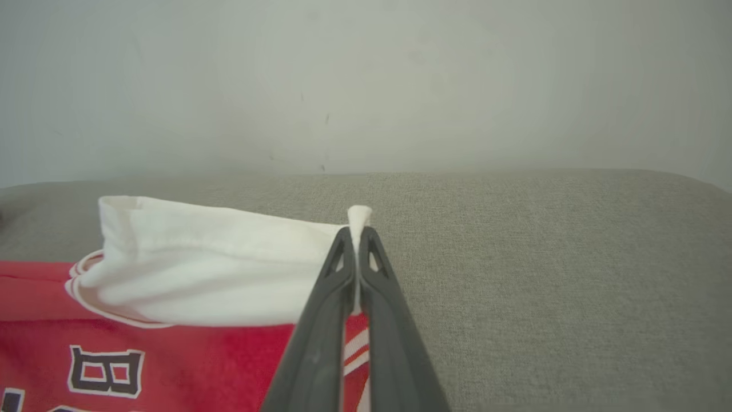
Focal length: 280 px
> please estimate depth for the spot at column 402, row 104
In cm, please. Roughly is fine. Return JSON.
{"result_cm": 39}
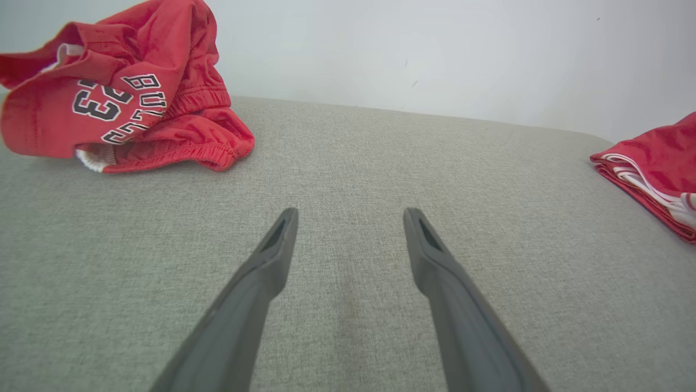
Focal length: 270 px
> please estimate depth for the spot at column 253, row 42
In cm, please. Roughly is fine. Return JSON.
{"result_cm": 45}
